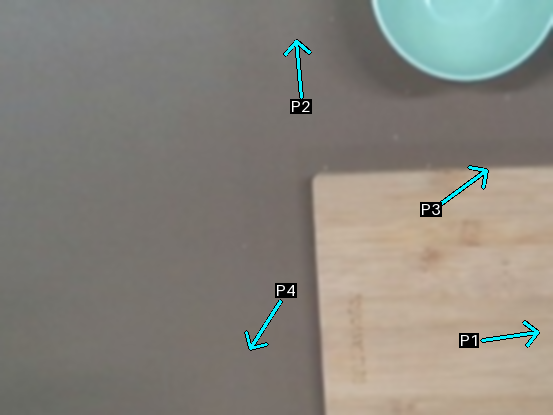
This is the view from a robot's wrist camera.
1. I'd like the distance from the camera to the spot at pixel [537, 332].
Approx. 54.8 cm.
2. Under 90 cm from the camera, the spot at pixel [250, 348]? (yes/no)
Yes.
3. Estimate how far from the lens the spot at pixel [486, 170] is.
Approx. 53.8 cm.
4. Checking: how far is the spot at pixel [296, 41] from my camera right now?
Approx. 55.9 cm.
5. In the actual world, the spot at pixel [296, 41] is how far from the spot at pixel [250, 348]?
Approx. 22.7 cm.
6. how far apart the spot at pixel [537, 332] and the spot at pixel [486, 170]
Approx. 12.3 cm.
